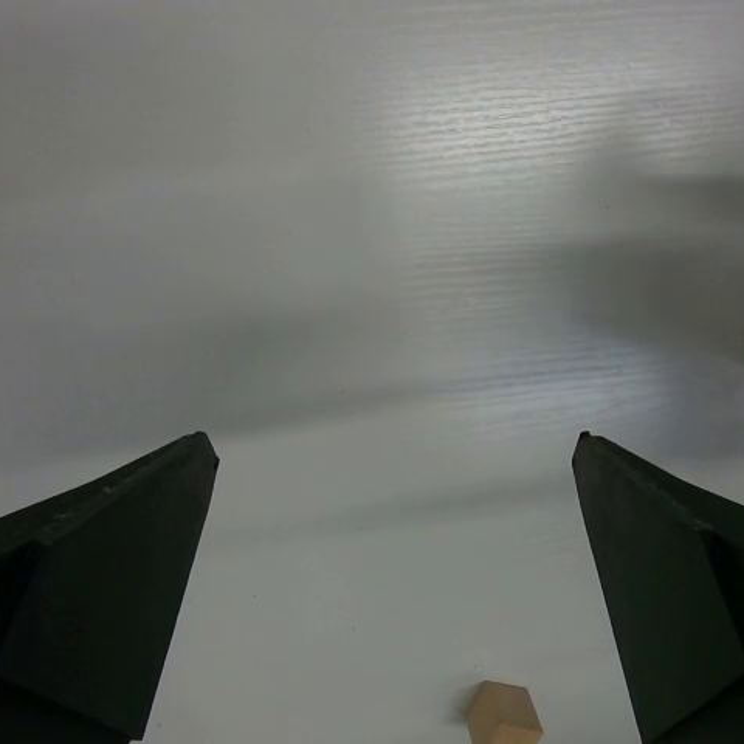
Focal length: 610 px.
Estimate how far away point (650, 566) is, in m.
0.104
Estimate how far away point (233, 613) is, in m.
0.304
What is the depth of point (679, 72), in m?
0.240
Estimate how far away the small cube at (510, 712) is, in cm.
35.9
